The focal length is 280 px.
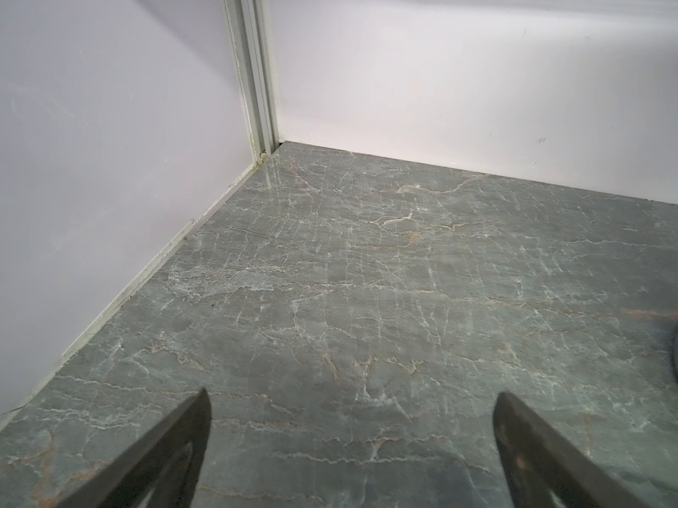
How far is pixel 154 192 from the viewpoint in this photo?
296 millimetres

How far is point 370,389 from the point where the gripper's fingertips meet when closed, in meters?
0.108

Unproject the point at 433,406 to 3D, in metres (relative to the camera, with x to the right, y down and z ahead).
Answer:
(0.062, 0.093, 0.187)

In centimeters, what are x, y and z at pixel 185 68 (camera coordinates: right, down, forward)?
(-16.6, -18.8, 31.1)

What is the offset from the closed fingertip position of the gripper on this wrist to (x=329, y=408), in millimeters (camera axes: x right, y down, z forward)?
(-7, 44, 92)

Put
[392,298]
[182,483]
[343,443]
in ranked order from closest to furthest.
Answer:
[182,483], [343,443], [392,298]

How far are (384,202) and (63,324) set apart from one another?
31.6cm

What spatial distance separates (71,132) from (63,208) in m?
0.054

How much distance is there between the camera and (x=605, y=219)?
1.058ft

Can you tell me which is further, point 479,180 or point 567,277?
point 479,180

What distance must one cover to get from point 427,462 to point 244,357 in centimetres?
13.4

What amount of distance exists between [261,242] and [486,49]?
33.2 cm

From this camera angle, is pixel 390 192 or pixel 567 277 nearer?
pixel 567 277

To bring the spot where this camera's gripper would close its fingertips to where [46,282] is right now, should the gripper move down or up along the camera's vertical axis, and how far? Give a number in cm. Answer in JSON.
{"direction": "up", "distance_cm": 2.9}

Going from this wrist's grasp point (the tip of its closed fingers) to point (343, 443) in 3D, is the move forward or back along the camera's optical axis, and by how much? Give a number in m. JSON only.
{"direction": "forward", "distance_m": 0.079}

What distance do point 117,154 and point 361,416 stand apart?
0.282 metres

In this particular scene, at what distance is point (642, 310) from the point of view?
0.779 feet

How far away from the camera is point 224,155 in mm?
396

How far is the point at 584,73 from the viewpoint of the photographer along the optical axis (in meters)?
0.315

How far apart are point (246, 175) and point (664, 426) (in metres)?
0.493

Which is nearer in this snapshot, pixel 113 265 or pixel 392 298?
pixel 392 298

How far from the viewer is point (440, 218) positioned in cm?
32.1

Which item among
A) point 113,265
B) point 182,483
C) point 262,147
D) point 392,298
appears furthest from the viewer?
point 262,147

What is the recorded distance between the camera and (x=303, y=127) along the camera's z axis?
0.461 m

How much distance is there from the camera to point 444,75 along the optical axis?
1.167 feet

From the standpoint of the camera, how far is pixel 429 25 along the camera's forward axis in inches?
13.03

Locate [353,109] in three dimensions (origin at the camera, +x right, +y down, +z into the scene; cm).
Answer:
(2.2, -19.9, 41.6)
